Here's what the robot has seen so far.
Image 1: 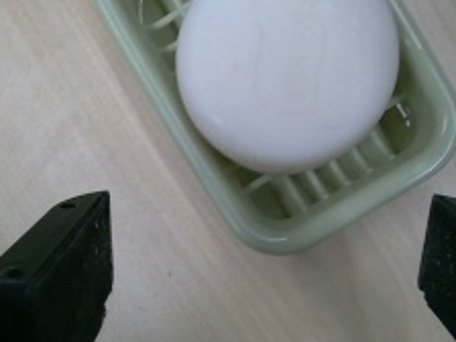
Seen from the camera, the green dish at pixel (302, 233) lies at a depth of 5.7 in.
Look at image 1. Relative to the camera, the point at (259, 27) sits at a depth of 4.9 in.
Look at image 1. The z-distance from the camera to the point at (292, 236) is 5.7 in.
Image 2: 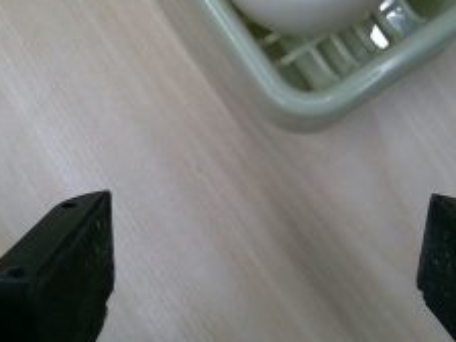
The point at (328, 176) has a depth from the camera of 6.9 in.
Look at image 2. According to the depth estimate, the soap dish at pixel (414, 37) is 5.6 in from the camera.
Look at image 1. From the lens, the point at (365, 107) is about 4.9 in away.
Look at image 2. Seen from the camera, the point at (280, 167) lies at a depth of 7.0 in.
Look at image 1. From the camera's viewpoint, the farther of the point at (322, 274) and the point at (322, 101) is the point at (322, 274).
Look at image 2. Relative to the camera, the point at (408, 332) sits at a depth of 6.8 in.
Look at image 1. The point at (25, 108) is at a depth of 7.2 in.
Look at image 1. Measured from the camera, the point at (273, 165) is 5.2 in away.
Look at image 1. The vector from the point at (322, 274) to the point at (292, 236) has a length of 1.6 in.
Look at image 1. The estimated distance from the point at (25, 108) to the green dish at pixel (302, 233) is 4.9 in.
